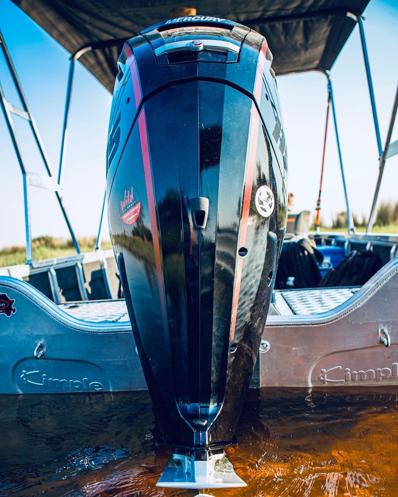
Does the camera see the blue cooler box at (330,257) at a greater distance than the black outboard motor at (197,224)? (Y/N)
Y
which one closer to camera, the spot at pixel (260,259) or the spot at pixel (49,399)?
the spot at pixel (260,259)
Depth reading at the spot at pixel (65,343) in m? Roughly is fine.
1.4m
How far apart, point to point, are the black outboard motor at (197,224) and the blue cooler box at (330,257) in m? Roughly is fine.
2.4m
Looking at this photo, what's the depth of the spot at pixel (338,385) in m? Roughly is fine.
1.4m
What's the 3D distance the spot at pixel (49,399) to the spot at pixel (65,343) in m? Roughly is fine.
0.2m
